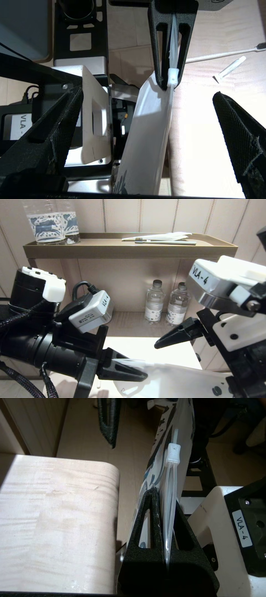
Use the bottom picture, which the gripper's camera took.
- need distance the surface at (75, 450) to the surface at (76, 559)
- about 125.6cm
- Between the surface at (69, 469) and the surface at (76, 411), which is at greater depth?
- the surface at (76, 411)
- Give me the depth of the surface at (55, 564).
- about 27.5cm
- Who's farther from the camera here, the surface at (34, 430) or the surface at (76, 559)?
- the surface at (34, 430)
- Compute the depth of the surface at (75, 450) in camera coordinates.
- about 139.9cm
